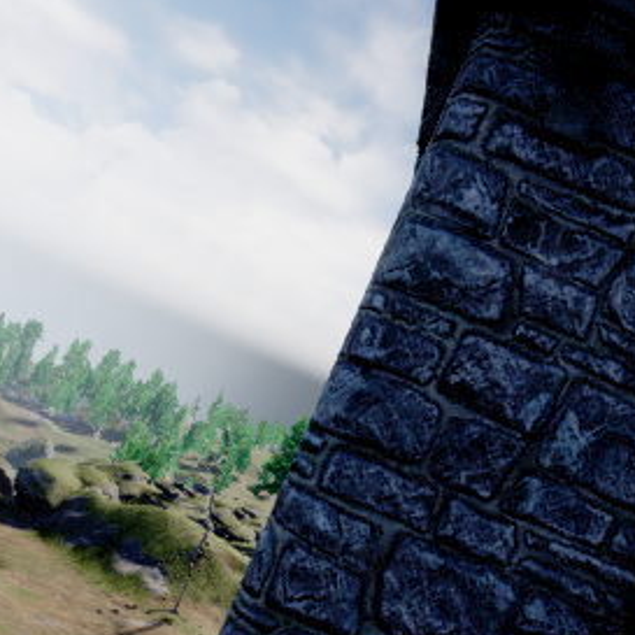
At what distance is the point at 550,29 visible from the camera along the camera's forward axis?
6.02 metres

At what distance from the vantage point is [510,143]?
5.93 meters

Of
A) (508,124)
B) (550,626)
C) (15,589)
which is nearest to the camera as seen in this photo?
(550,626)

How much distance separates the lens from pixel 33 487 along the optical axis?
42.0 meters

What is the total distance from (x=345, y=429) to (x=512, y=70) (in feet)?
9.92

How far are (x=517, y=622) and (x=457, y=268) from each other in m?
2.81

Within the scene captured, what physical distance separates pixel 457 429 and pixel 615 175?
90.5 inches

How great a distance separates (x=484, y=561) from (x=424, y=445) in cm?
103

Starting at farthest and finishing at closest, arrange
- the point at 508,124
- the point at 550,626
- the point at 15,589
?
the point at 15,589, the point at 508,124, the point at 550,626

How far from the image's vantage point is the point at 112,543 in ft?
122

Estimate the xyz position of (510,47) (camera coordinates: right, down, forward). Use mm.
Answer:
(1525, -2015, 6065)

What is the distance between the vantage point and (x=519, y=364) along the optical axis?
568 cm

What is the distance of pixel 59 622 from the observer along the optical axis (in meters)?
26.5

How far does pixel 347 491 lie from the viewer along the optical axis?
18.6 feet

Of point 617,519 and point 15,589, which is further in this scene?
point 15,589

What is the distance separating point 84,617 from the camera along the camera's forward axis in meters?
27.9

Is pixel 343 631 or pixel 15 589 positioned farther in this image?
pixel 15 589

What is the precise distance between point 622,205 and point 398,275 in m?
1.80

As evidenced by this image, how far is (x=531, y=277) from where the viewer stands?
5765 mm

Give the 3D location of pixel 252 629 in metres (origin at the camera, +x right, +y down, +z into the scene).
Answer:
(-0.51, 2.47, 5.64)

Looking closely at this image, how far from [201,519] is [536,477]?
46.9 m

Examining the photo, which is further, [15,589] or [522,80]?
[15,589]

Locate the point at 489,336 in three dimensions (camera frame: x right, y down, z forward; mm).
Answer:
(1357, 159, 5733)
